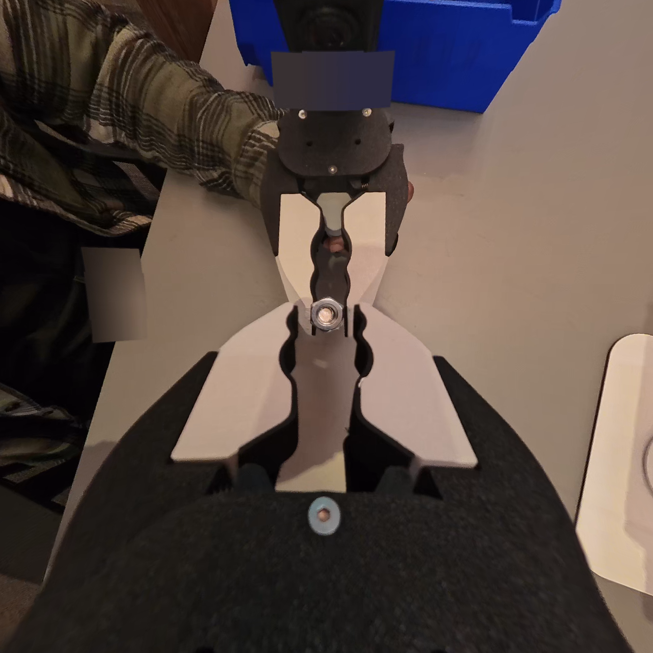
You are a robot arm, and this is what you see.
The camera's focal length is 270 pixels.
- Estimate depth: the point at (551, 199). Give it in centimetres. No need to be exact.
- About 30 cm
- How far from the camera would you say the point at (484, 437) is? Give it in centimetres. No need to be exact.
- About 7 cm
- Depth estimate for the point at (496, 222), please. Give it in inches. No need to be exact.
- About 12 in
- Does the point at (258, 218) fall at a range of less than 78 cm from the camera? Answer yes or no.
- Yes
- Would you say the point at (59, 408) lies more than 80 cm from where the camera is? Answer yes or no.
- No
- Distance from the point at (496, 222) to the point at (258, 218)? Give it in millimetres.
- About 269 mm
